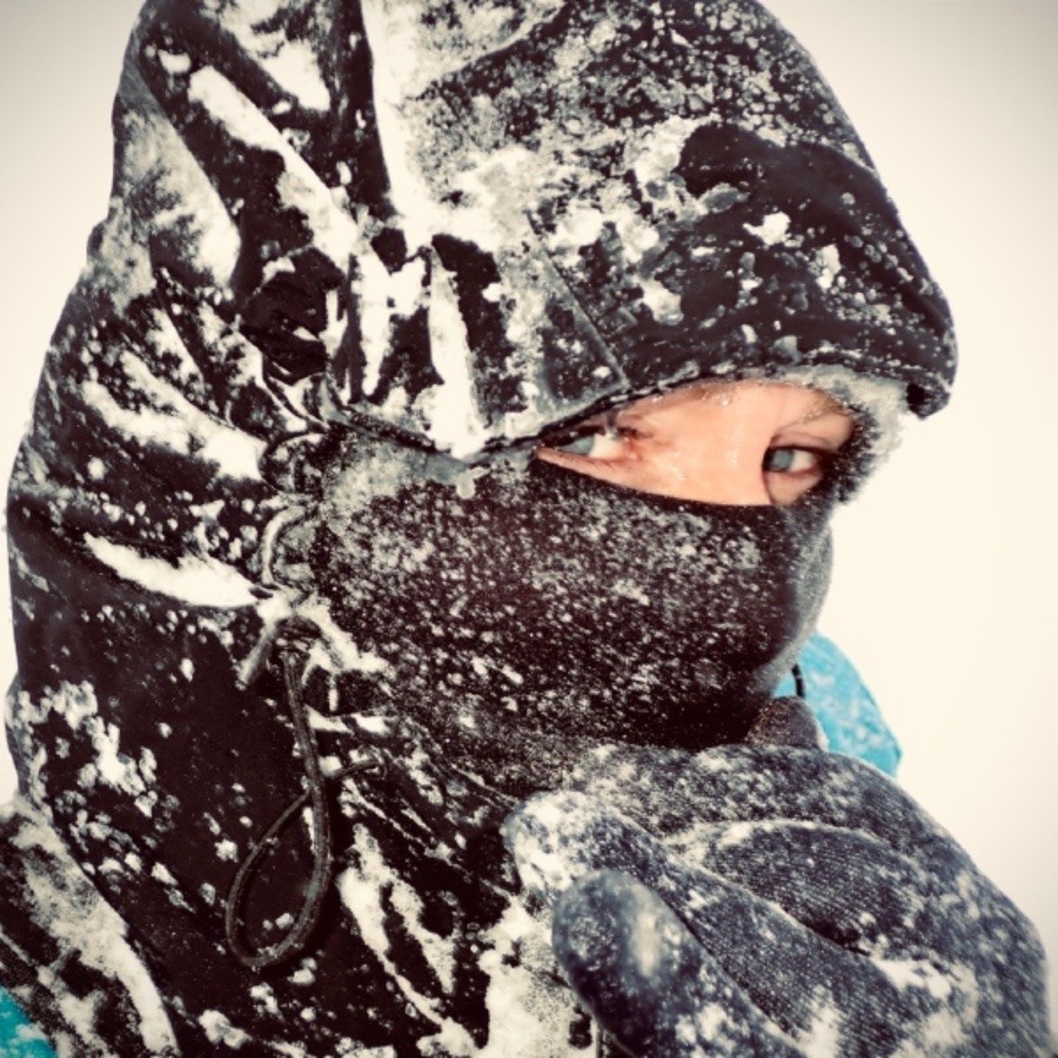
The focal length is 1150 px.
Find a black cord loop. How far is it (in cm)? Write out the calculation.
Pixel: (281, 823)
Opposite edges: (267, 966), (302, 644)
Apparent size = sqrt((302 - 267)^2 + (966 - 644)^2) = 324 px
Physical size ≈ 8.8 cm
Distance = focal length * physical size / apparent size = 1150 * 8.8 / 324 = 31.2 cm
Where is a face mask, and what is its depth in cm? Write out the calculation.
Pixel: (562, 607)
Opposite edges: (315, 578), (809, 628)
Apparent size = sqrt((809 - 315)^2 + (628 - 578)^2) = 497 px
Physical size ≈ 13.1 cm
Distance = focal length * physical size / apparent size = 1150 * 13.1 / 497 = 30.3 cm
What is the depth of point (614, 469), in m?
0.302
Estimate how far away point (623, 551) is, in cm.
29.7
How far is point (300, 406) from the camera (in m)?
0.300
